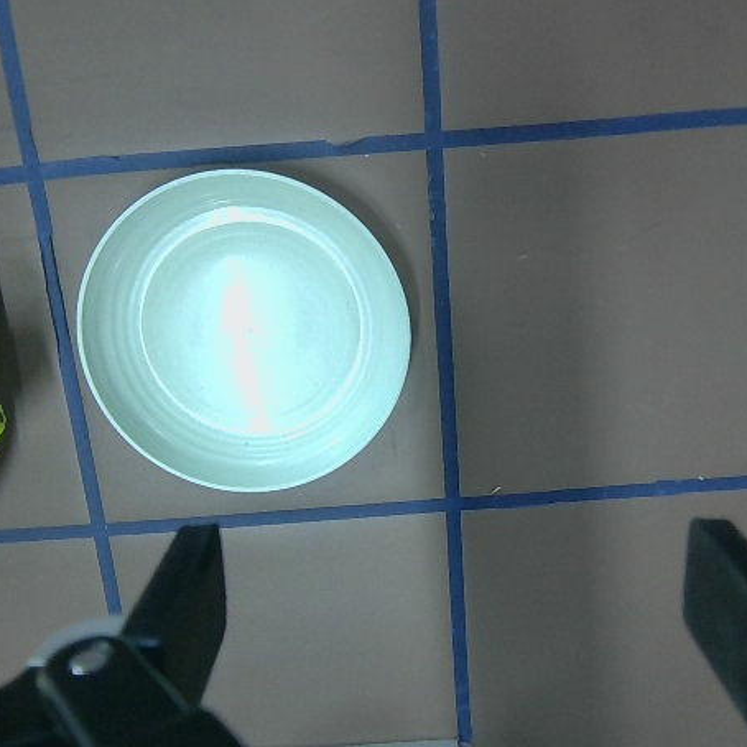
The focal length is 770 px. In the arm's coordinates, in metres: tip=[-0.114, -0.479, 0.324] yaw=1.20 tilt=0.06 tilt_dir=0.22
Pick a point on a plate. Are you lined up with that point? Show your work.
Plate: pixel (244, 320)
Where the gripper would land: (411, 279)
Error right in the image ≈ -0.103 m
Error up in the image ≈ -0.021 m
Image right, in the arm's axes = (cos(yaw), sin(yaw)) = (cos(1.20), sin(1.20)) = (0.362, 0.932)
Image up, in the arm's axes = (-sin(yaw), cos(yaw)) = (-0.932, 0.362)
Move = error right × image right + error up × image up = -0.103 × (0.362, 0.932) + (-0.021) × (-0.932, 0.362) = (-0.018, -0.104) m
Target = tip + move = (-0.114, -0.479) + (-0.018, -0.104) = (-0.132, -0.583) m
Length of the move = √((-0.018)² + (-0.104)²) = 0.106 m
Lined up (within 0.02 m)? 0.106 ≥ 0.02, so no
